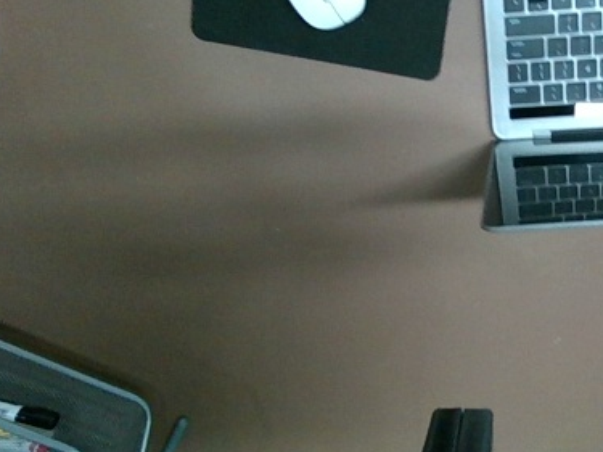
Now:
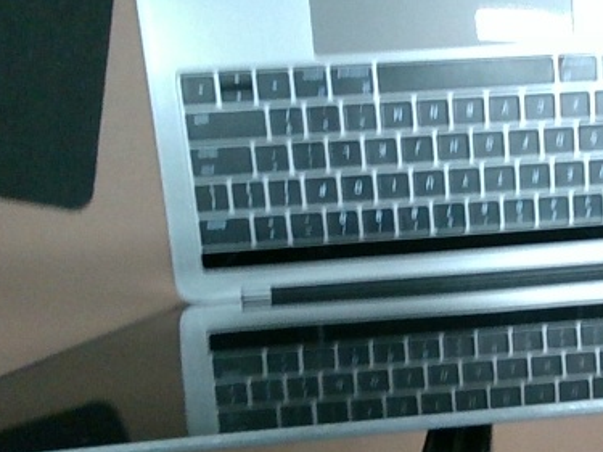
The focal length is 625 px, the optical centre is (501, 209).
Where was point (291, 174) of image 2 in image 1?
[568, 58]
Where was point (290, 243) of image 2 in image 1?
[565, 102]
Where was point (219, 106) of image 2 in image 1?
[526, 13]
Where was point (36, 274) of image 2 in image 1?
[405, 121]
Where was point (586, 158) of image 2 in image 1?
out of view
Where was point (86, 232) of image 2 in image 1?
[436, 94]
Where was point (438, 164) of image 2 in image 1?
out of view
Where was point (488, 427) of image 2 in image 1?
on the gripper
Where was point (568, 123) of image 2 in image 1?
out of view
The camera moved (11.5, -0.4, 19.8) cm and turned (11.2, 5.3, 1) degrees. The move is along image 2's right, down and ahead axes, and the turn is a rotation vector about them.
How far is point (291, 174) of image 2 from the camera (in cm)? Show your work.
In image 1: (568, 58)
Lens distortion: small
With the camera's turn undone = (568, 58) rotated by (-11.2, -5.3, -1) degrees = (507, 183)
Shift in x = 507 - 291 = 216 px
Pixels from centre = 507 - 501 = 6 px
Depth = (focal length · move right - pixels from centre · move ahead) / shift = (625 · 11.5 - 6 · 19.8) / 216 = (7187.5 - 118.8) / 216 = 7068.7 / 216 = 32.7 cm
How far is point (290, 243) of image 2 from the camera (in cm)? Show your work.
In image 1: (565, 102)
Lens distortion: small
With the camera's turn undone = (565, 102) rotated by (-11.2, -5.3, -1) degrees = (506, 225)
Shift in x = 506 - 290 = 216 px
Pixels from centre = 506 - 501 = 5 px
Depth = (focal length · move right - pixels from centre · move ahead) / shift = (625 · 11.5 - 5 · 19.8) / 216 = (7187.5 - 99) / 216 = 7088.5 / 216 = 32.8 cm
